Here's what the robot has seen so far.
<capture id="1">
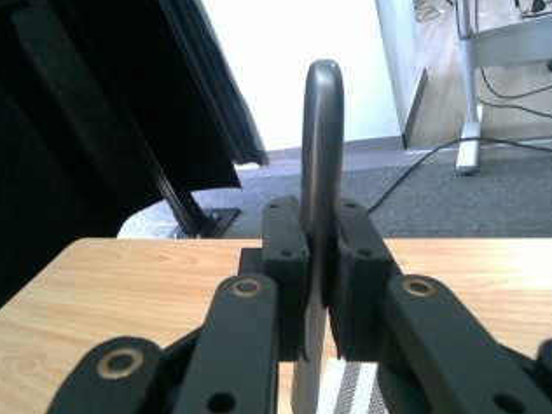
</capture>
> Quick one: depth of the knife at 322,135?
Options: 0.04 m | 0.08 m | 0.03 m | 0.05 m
0.08 m
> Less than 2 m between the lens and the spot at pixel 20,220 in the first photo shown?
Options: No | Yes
Yes
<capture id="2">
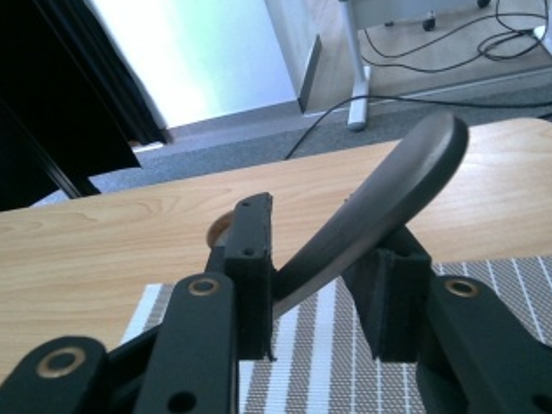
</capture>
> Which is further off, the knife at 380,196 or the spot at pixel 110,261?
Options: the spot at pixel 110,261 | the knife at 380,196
the spot at pixel 110,261
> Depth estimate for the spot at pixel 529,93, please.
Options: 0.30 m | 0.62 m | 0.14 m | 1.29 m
1.29 m
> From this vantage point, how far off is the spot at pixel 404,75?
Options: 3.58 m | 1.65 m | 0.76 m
1.65 m
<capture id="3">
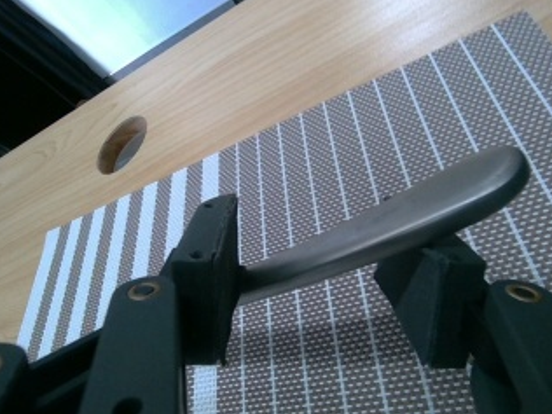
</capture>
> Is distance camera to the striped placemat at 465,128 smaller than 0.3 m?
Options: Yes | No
Yes
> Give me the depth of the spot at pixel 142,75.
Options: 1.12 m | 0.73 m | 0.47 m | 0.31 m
0.31 m
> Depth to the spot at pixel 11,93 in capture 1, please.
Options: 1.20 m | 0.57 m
1.20 m
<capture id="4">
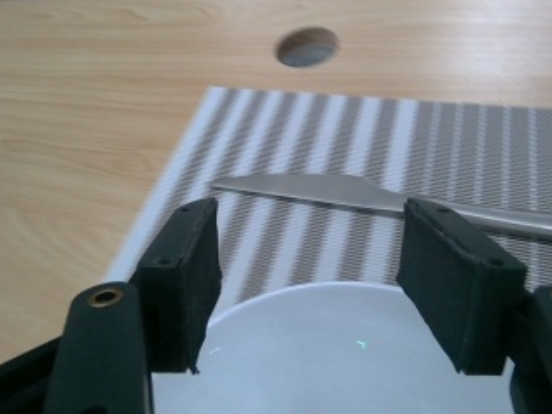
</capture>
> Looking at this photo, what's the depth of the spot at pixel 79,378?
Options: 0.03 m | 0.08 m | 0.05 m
0.05 m
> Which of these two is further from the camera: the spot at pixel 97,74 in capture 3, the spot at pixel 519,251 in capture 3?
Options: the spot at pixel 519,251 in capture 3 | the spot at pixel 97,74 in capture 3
the spot at pixel 97,74 in capture 3
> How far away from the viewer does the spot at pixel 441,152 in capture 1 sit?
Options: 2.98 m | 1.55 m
1.55 m
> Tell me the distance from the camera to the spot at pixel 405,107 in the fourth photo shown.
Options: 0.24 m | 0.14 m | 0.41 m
0.24 m
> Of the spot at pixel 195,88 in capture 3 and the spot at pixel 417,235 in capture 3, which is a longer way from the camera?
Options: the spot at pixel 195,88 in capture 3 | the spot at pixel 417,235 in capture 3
the spot at pixel 195,88 in capture 3
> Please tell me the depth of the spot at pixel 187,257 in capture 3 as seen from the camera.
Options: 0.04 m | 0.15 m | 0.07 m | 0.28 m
0.07 m
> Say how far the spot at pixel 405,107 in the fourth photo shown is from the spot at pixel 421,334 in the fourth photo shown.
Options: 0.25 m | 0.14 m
0.14 m
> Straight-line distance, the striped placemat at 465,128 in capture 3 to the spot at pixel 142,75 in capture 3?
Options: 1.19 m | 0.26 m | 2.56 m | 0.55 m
0.26 m
